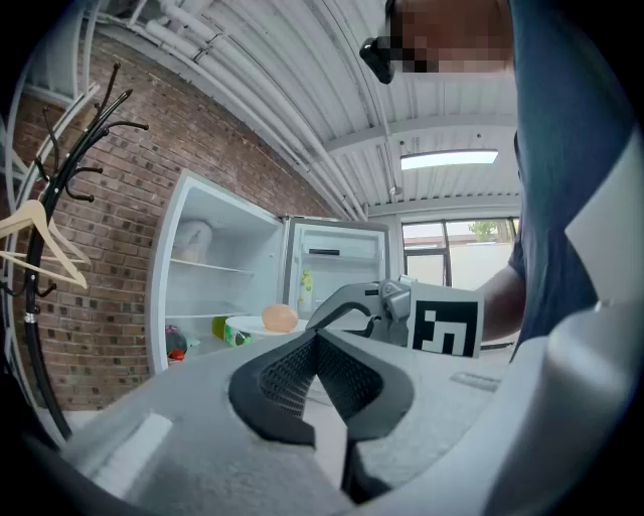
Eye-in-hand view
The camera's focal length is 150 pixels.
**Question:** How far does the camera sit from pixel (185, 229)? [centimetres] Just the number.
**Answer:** 52.7

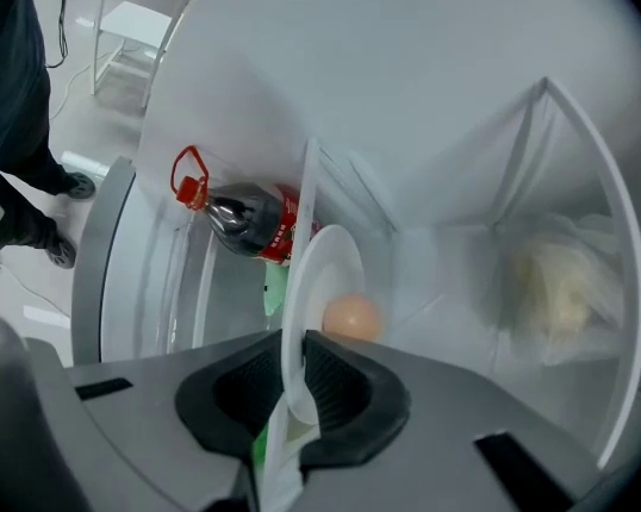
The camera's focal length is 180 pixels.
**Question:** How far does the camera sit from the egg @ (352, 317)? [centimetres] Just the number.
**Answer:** 13.4

